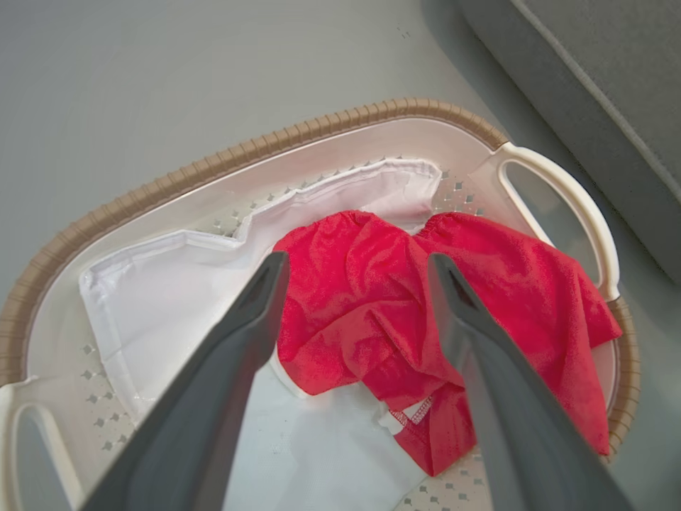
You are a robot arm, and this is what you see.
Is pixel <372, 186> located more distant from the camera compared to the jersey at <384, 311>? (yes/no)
Yes.
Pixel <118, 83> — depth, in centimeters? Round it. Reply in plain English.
The camera sees pixel <118, 83> at a depth of 34 cm.
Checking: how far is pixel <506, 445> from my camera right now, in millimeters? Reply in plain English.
The depth of pixel <506, 445> is 61 mm.
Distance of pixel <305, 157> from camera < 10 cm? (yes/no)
No.
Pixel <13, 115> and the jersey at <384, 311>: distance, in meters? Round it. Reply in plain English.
The estimated distance from the jersey at <384, 311> to pixel <13, 115> is 0.38 m.
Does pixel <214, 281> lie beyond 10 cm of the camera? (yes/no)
Yes.
